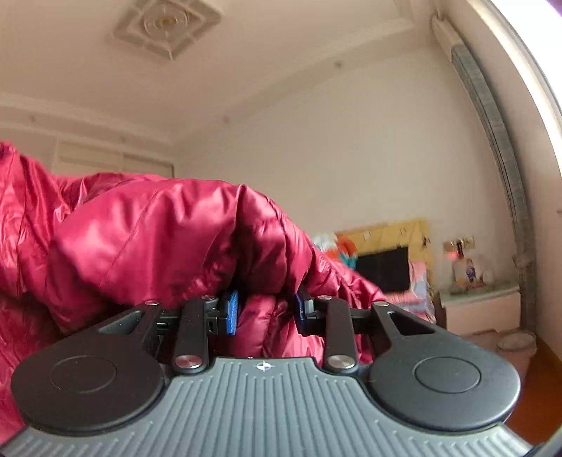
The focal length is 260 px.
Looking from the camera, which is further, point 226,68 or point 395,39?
point 226,68

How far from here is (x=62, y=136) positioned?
6.112 feet

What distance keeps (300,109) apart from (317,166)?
1.833 feet

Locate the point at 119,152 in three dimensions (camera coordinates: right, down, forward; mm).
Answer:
(-1718, -821, 2438)

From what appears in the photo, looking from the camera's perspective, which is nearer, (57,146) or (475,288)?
(475,288)

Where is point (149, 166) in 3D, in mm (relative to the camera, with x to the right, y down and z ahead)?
(-1462, -697, 2741)

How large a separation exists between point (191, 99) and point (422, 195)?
6.891ft

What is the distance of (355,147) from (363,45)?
0.82 meters

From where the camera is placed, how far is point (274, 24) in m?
1.42

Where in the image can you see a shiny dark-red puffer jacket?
[148, 239]

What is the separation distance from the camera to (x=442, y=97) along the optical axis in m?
1.41

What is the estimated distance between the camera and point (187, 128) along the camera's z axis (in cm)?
259.2

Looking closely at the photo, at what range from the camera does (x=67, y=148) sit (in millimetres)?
1933

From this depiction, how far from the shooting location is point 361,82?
1.79 metres

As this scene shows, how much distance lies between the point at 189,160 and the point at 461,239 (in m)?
2.96

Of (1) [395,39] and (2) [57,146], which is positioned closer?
(1) [395,39]

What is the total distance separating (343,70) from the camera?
182.9 centimetres

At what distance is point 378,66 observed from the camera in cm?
169.5

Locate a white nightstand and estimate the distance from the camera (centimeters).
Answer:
(481,306), 98.3 centimeters
